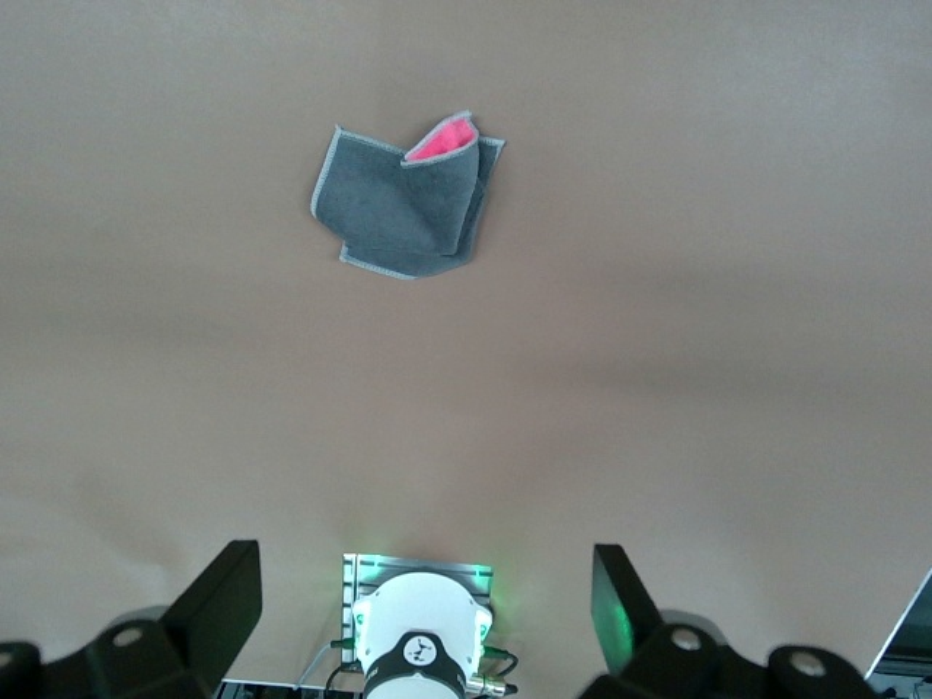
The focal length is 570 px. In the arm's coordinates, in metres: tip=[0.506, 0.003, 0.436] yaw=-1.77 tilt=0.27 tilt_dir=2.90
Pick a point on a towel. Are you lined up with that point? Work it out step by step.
Towel: pixel (402, 210)
Spot straight below the gripper: (458, 248)
Offset right in the picture ~ -0.053 m
Offset up in the picture ~ 0.040 m
Picture right, in the arm's axes = (cos(yaw), sin(yaw)) = (cos(-1.77), sin(-1.77)) = (-0.198, -0.980)
Picture up, in the arm's axes = (-sin(yaw), cos(yaw)) = (0.980, -0.198)
Move = offset right * picture right + offset up * picture up = -0.053 * (-0.198, -0.980) + 0.040 * (0.980, -0.198) = (0.050, 0.044) m
New position = tip + move = (0.506, 0.003) + (0.050, 0.044) = (0.556, 0.047) m
Length of the move = sqrt(0.050**2 + 0.044**2) = 0.067 m
Lined up (within 0.02 m)? 0.067 >= 0.02, so no
